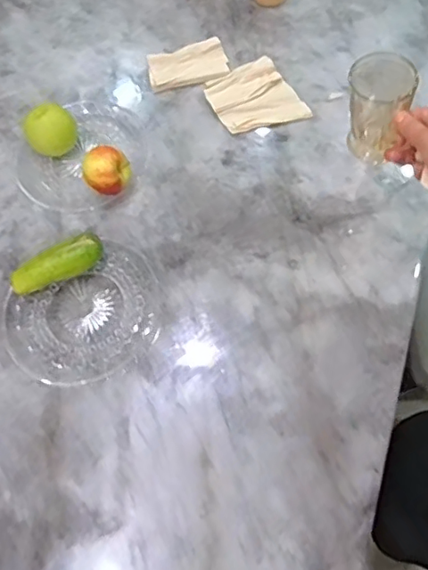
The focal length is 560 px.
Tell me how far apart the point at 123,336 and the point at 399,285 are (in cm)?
37.0

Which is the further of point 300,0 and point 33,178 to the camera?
point 300,0

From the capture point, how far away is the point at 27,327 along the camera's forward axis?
2.512 feet

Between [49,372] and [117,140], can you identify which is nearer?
[49,372]

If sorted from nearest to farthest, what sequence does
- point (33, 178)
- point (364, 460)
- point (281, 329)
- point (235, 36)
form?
point (364, 460), point (281, 329), point (33, 178), point (235, 36)

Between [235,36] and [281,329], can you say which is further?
[235,36]

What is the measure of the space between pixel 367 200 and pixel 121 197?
0.362 metres

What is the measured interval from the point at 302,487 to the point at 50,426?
306 millimetres

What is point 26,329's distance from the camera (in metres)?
0.765

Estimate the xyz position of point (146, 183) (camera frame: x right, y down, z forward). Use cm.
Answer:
(-9.9, -15.3, 84.3)

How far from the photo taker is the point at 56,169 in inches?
33.62

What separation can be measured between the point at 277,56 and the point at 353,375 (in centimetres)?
55.2

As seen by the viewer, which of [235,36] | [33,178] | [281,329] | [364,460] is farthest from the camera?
[235,36]

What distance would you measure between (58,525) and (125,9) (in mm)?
820

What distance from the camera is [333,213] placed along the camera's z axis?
2.611ft

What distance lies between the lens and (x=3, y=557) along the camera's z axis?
67.8 centimetres

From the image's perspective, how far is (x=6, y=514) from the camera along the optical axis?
69.5 centimetres

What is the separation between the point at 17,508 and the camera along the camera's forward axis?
0.696m

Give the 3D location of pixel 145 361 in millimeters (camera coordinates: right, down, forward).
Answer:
(-83, 92, 746)

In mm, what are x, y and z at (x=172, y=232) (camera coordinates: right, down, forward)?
(-57, -76, 806)

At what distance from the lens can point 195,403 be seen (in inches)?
28.27

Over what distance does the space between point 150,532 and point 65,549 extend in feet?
0.298

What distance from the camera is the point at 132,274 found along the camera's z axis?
0.784 metres
